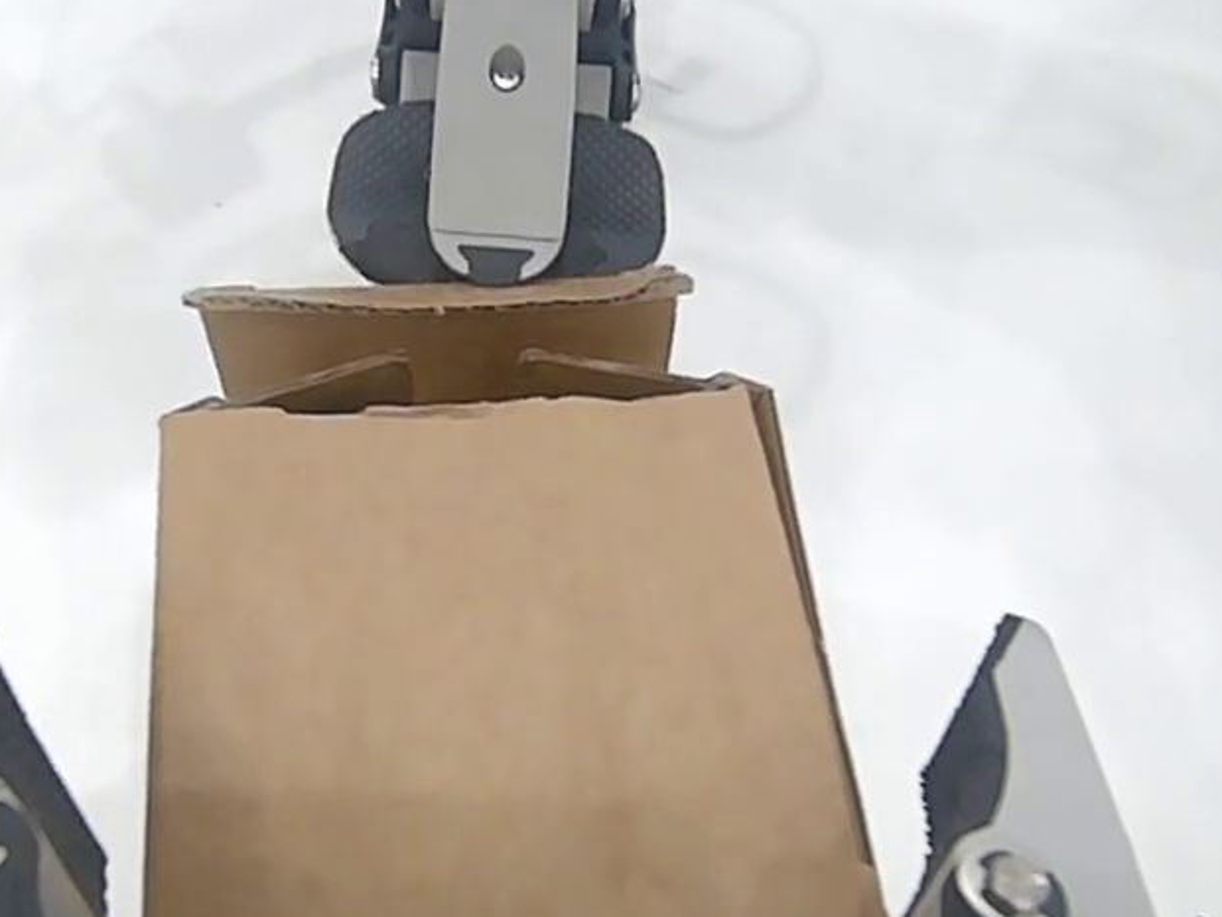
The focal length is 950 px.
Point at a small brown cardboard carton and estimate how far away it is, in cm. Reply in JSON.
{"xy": [501, 750], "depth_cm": 10.6}
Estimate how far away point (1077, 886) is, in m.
0.09
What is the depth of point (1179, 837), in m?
0.19
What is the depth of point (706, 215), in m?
0.26
